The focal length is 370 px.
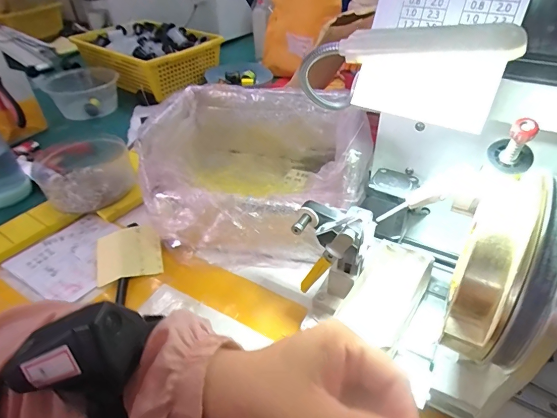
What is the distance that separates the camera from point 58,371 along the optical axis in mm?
185

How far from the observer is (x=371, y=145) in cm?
39.8

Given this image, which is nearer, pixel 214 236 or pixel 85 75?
pixel 214 236

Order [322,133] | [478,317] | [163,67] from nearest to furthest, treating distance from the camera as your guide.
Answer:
[478,317] < [322,133] < [163,67]

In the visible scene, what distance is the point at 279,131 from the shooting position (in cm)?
50.7

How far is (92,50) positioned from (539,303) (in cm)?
121.9

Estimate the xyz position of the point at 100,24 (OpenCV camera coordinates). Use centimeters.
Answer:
(-78.4, -81.1, 164.3)

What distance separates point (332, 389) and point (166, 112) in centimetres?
37.7

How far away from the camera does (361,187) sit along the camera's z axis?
0.373m

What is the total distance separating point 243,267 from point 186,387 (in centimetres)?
24.4

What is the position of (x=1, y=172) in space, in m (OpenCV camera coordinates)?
(-0.468, -0.061, 0.632)

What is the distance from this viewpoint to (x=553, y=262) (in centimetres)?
17.5

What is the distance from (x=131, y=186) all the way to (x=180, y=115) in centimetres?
14.3

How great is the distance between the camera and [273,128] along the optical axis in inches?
19.96

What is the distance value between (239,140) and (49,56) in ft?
6.313

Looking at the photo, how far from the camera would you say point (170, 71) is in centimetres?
91.4

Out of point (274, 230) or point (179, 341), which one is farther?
point (274, 230)

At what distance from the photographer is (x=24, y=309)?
0.888ft

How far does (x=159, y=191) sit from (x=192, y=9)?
117.6 cm

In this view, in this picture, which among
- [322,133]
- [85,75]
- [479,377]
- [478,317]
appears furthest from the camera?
[85,75]

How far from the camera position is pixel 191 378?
191 mm

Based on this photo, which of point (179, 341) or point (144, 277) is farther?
point (144, 277)

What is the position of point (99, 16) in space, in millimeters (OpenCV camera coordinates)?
(-775, -829, 1614)
